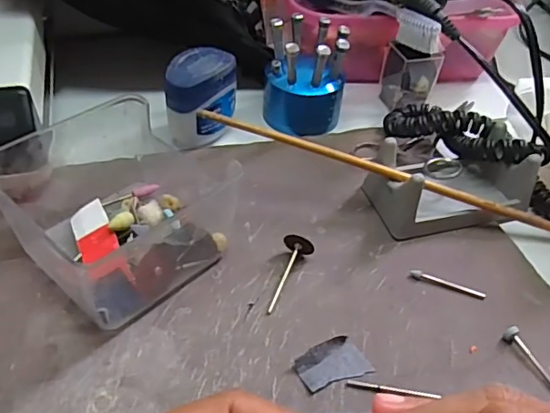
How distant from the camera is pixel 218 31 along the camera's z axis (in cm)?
39.1

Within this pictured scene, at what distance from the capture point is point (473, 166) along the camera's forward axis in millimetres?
370

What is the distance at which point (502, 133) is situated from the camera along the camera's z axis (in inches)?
13.71

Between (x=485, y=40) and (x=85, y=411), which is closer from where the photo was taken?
(x=85, y=411)

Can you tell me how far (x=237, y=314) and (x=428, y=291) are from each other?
0.11 meters

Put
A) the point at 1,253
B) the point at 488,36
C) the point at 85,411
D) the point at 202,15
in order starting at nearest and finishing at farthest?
the point at 85,411
the point at 1,253
the point at 202,15
the point at 488,36

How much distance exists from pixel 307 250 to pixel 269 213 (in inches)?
1.70

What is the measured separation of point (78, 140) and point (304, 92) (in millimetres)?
161

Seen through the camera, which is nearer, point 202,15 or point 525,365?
point 525,365

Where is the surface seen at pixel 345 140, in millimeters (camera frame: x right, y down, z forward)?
(51, -47, 388)

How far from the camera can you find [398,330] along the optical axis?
0.28 metres

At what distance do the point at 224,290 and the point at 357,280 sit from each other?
0.245 feet

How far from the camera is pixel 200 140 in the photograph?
0.38 m

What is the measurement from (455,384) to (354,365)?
49mm

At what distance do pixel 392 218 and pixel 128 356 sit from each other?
16.9 cm

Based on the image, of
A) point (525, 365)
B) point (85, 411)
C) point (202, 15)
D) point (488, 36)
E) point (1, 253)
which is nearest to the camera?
point (85, 411)

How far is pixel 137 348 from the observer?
260 mm

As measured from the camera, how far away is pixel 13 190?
28.0 cm

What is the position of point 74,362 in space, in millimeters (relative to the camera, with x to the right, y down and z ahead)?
(-95, 74, 252)

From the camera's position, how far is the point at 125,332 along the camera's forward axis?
10.48 inches

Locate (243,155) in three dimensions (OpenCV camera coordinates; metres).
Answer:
(-0.022, -0.035, 0.374)

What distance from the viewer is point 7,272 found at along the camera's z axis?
11.26 inches
